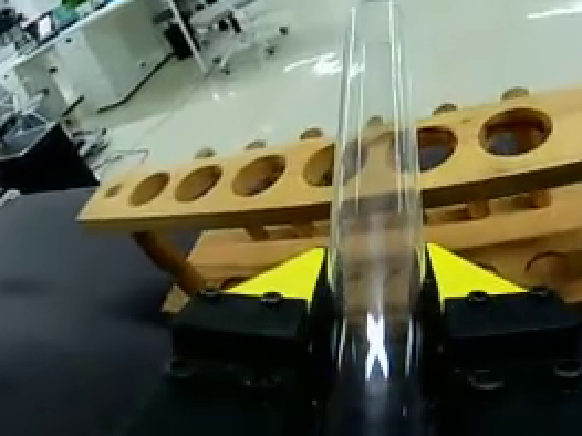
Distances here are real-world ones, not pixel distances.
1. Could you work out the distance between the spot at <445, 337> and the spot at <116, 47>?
around 3866 mm
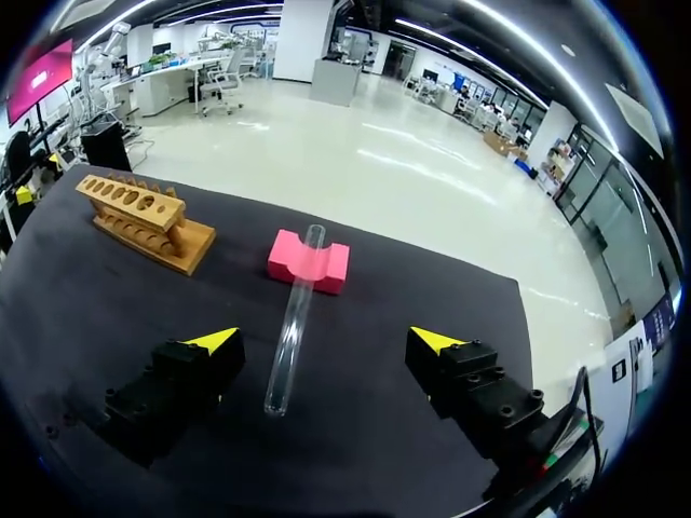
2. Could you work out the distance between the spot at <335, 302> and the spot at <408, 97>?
around 6074 mm
